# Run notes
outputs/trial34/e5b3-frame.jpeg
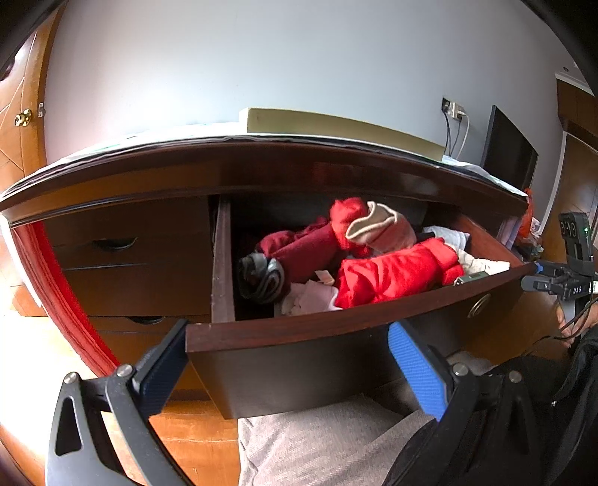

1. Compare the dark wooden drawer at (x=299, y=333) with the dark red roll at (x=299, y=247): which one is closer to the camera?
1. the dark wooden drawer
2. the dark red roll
1. the dark wooden drawer
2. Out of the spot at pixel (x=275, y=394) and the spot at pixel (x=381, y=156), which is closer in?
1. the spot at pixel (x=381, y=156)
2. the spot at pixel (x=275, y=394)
2. the spot at pixel (x=275, y=394)
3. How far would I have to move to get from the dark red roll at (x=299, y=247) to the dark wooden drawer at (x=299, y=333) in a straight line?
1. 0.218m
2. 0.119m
2. 0.119m
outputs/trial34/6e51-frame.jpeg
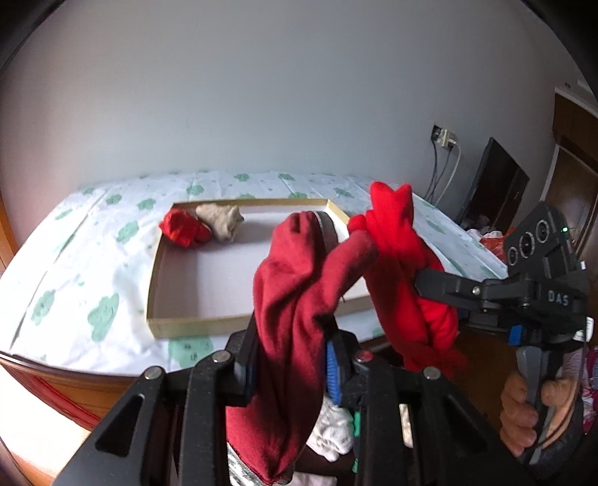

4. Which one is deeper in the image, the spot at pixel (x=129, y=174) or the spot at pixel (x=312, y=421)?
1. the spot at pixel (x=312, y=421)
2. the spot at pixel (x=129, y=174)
2. the spot at pixel (x=129, y=174)
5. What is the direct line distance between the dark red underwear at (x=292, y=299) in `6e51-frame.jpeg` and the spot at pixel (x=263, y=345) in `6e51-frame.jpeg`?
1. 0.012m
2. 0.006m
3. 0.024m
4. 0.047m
3. 0.024m
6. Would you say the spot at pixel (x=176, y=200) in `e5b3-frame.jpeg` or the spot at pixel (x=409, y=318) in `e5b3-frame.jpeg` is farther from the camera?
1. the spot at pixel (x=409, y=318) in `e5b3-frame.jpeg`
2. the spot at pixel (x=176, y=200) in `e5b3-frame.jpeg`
2. the spot at pixel (x=176, y=200) in `e5b3-frame.jpeg`
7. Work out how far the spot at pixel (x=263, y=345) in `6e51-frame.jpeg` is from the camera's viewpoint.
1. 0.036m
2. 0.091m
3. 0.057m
2. 0.091m
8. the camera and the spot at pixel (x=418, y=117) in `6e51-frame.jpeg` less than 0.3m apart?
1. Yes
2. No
2. No
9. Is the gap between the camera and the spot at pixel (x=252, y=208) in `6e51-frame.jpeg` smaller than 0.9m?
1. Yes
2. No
1. Yes
